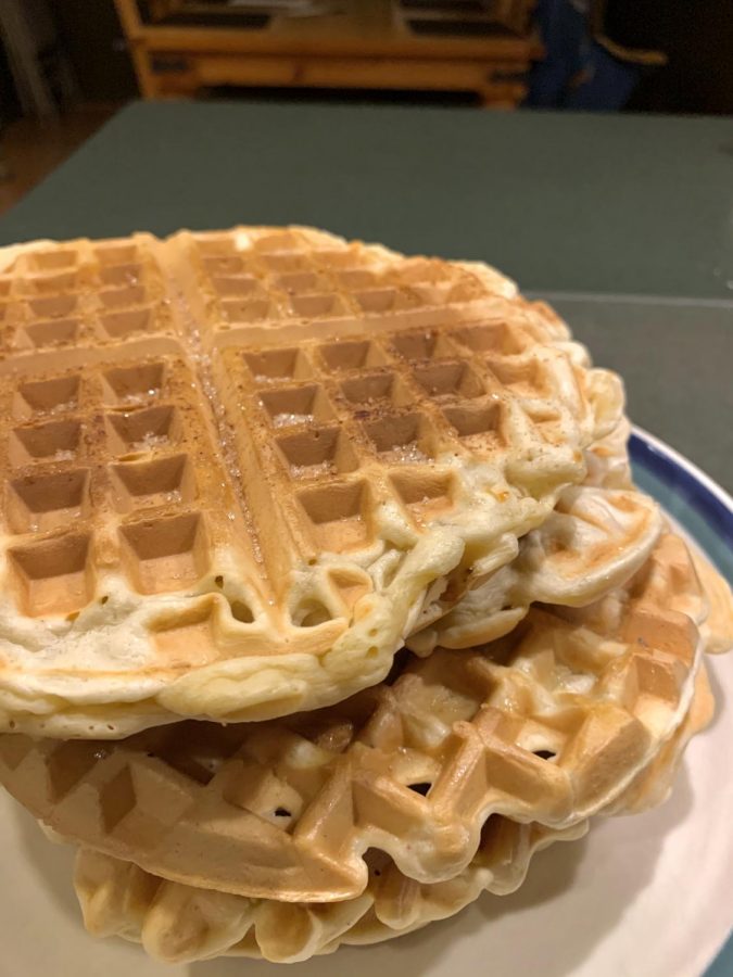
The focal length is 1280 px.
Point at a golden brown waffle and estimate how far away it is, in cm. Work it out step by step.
Location: (349, 920)
Opposite edges: (92, 933), (666, 794)
Apparent size = sqrt((666 - 92)**2 + (933 - 794)**2) = 591 px
True size ~ 14.5 cm
Depth = focal length * true size / apparent size = 1280 * 14.5 / 591 = 31.4 cm
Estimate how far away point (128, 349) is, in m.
0.38
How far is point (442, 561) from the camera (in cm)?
29.7
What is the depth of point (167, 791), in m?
0.30
